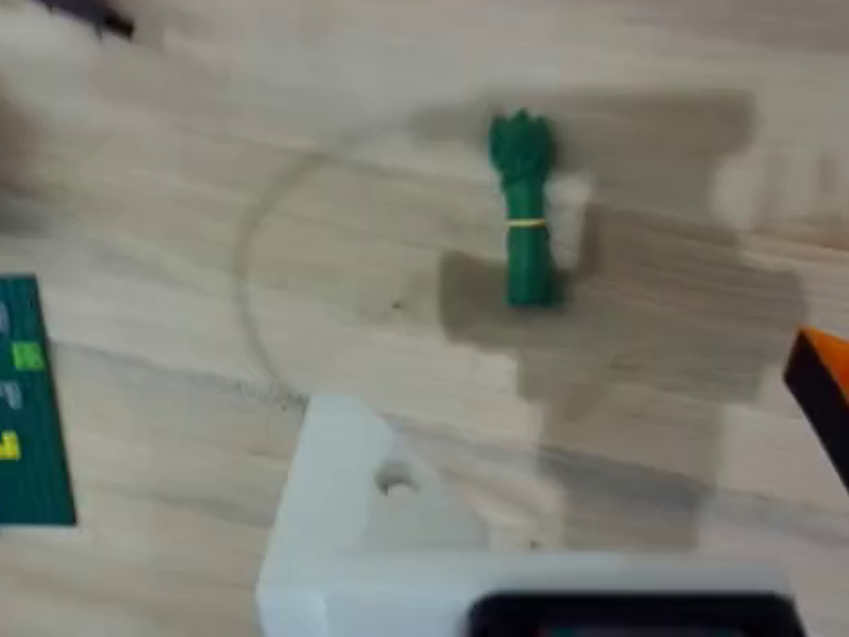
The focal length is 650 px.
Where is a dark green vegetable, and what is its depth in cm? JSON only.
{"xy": [524, 208], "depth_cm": 32.7}
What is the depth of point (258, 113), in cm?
35.7
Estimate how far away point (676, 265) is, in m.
0.345
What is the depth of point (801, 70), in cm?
32.2
